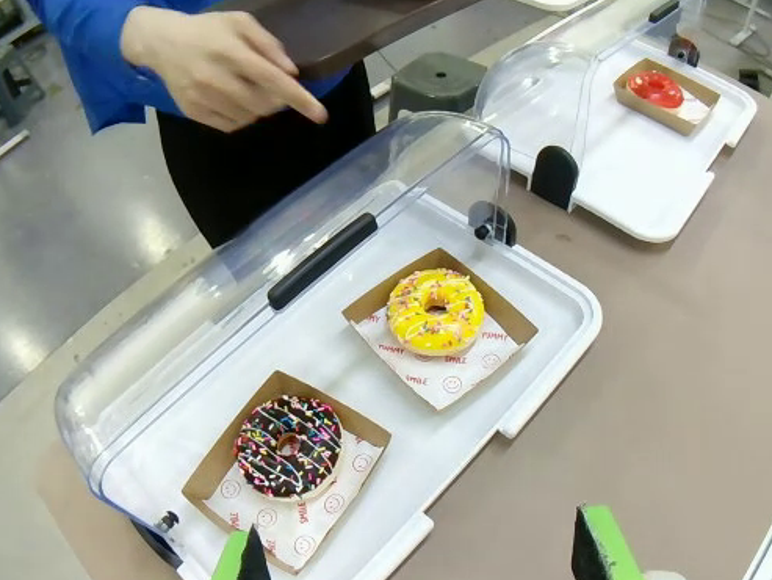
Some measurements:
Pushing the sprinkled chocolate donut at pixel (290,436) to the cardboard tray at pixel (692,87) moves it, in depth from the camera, farther
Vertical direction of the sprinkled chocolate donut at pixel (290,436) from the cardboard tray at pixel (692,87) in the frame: down
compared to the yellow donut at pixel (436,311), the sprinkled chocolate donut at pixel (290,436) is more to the left in this shot.
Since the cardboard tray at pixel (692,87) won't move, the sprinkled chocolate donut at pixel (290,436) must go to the right in the image to meet it.
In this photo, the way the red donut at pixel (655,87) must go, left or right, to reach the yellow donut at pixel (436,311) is left.
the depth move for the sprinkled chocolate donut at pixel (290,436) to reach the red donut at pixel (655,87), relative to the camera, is farther
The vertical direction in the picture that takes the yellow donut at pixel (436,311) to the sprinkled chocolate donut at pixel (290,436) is down.
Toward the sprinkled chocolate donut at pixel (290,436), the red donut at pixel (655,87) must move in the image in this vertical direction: down.
